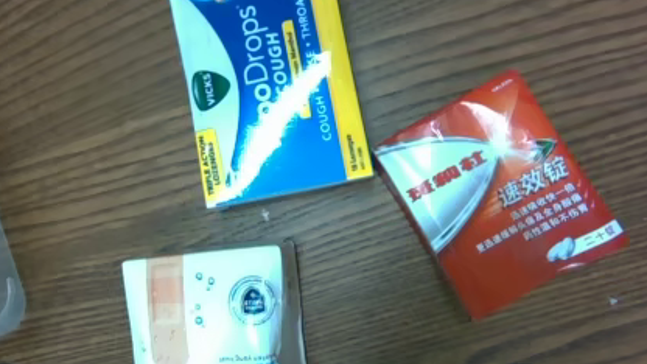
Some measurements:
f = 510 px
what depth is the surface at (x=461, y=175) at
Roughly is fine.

About 9in

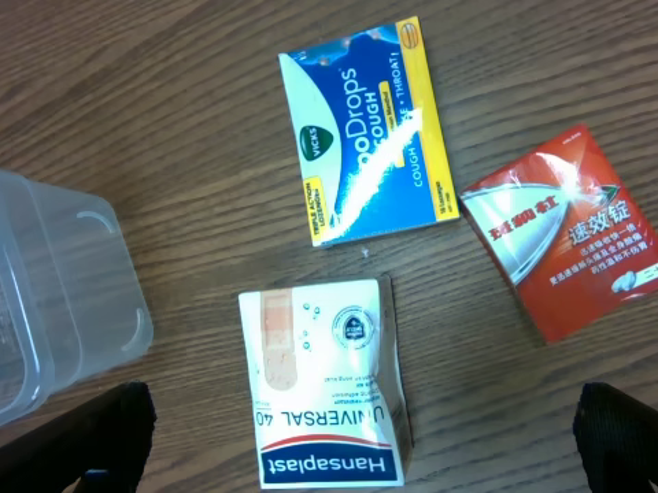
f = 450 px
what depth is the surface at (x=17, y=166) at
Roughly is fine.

About 13in

